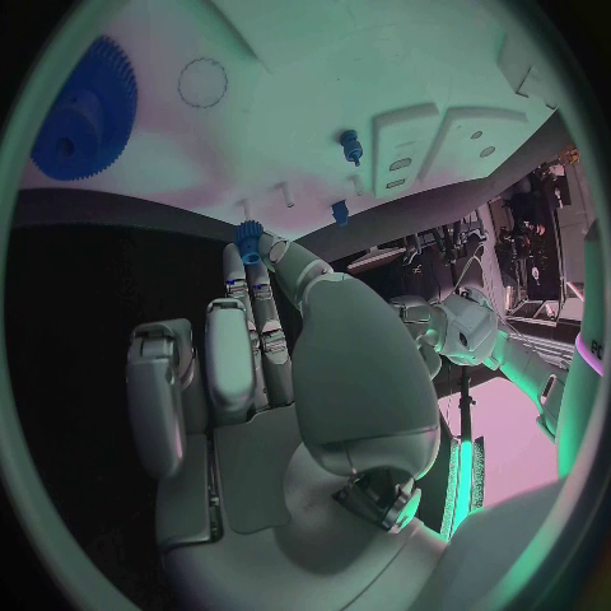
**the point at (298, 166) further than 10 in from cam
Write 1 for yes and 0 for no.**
0

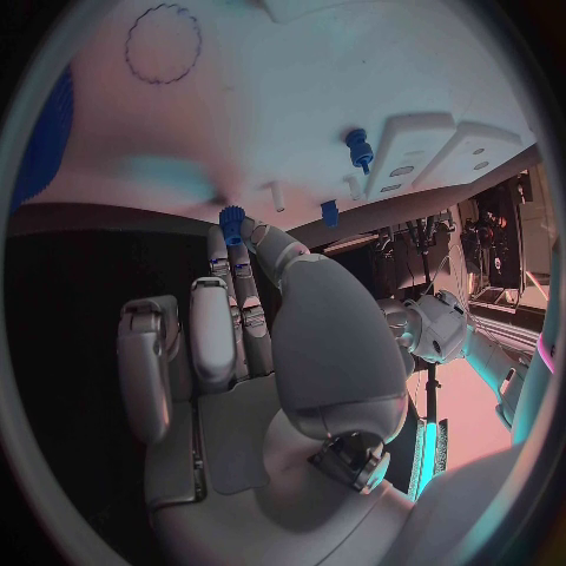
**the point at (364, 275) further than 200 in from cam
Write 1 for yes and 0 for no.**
0

